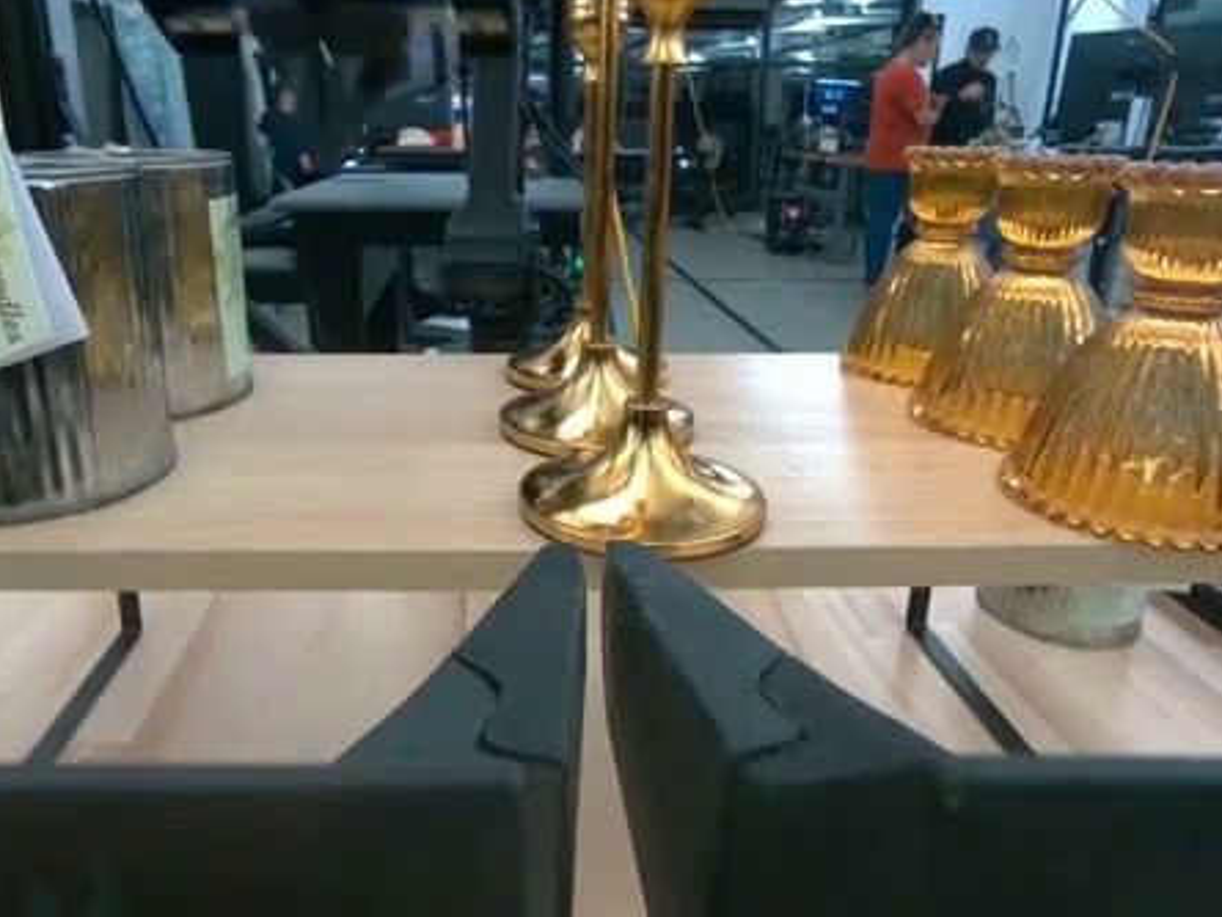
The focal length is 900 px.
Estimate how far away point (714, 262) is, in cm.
580.2
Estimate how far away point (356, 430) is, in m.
0.310
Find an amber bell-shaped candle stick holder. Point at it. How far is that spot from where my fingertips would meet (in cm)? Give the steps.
Where the fingertips would meet: at (598, 577), depth ≈ 10.9 cm
Amber bell-shaped candle stick holder: at (1151, 450), depth ≈ 23.5 cm
Forward = object depth - fingertip depth = 23.5 - 10.9 = 12.6 cm
Right of the fingertips ≈ 15.9 cm
Down from the fingertips ≈ -1.2 cm
Total distance = sqrt(forward^2 + right^2 + down^2) = sqrt(12.6^2 + 15.9^2 + (-1.2)^2) = 20.3 cm
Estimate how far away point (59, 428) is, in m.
0.238
